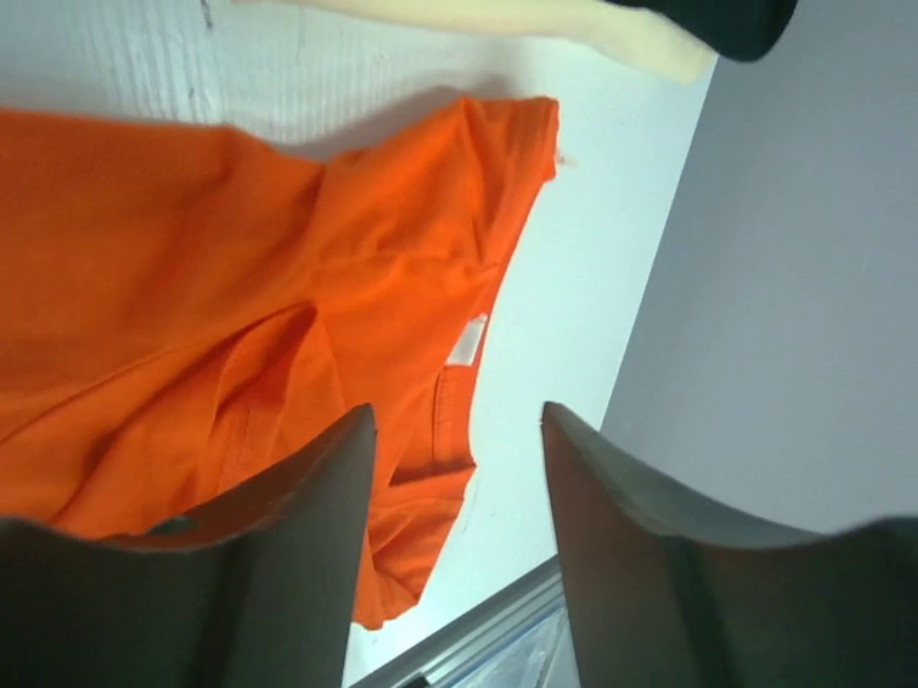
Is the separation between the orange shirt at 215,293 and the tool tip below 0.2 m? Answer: Yes.
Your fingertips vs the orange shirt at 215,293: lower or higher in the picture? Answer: Lower.
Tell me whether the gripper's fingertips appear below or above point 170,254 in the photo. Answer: Below.
